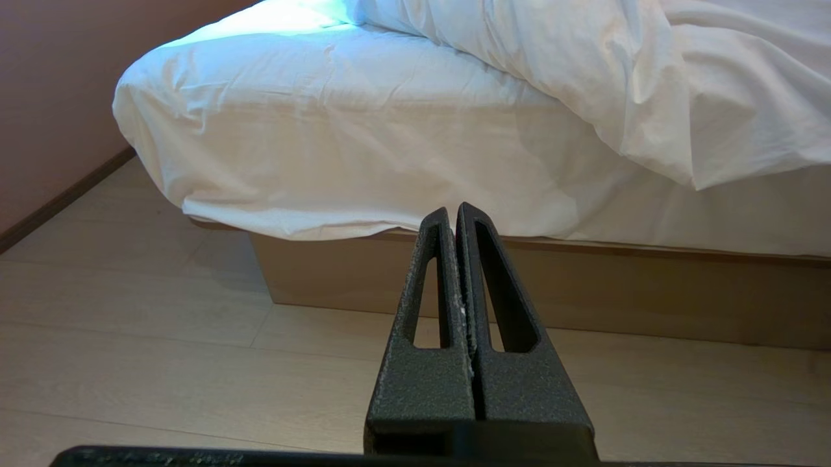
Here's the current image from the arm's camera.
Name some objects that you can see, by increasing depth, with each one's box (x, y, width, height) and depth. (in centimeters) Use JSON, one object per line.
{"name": "white duvet", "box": [304, 0, 527, 189], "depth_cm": 48.0}
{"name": "wooden bed base", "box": [250, 230, 581, 120], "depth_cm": 79.2}

